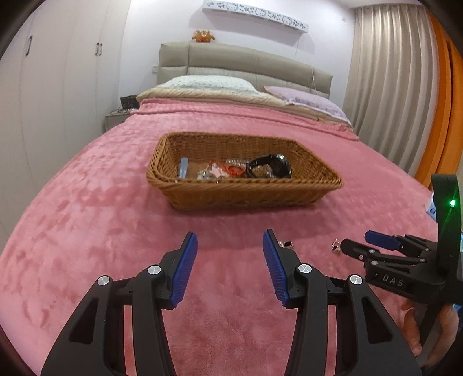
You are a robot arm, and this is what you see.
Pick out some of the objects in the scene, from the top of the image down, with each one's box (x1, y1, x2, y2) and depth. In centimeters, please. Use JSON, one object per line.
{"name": "beige leather headboard", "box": [157, 42, 332, 98], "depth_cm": 143.4}
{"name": "white pillow", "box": [156, 75, 258, 93], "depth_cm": 106.1}
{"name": "purple pillow", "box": [264, 86, 351, 126], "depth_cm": 115.1}
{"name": "nightstand", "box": [105, 110, 132, 132], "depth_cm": 131.0}
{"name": "brown wicker basket", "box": [147, 132, 343, 210], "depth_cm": 31.1}
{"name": "black wristwatch", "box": [246, 154, 292, 178], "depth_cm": 27.4}
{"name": "red bracelet", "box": [223, 165, 245, 177], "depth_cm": 29.5}
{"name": "silver ring", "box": [332, 239, 341, 254], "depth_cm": 20.5}

